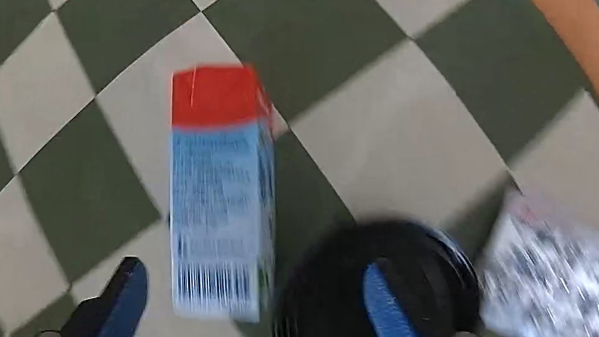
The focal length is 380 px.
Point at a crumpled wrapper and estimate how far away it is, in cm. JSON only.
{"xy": [561, 283], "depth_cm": 14.1}
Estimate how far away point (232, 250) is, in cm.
12.8
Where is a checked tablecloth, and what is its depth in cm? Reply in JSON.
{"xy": [321, 5], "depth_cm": 18.2}
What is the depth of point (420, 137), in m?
0.17
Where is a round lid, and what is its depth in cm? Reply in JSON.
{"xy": [333, 302], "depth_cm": 15.6}
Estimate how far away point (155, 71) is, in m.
0.20
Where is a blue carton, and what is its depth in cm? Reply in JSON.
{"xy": [222, 191], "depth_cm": 13.1}
